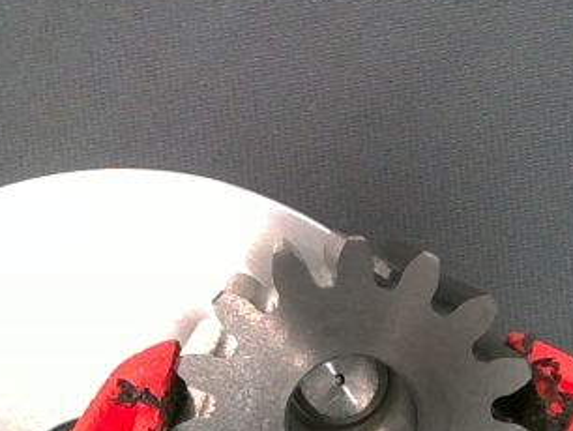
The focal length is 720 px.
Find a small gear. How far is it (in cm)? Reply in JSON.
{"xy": [347, 422], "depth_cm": 9.1}
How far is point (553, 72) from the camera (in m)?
0.13
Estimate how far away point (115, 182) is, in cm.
12.5
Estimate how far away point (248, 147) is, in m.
0.13
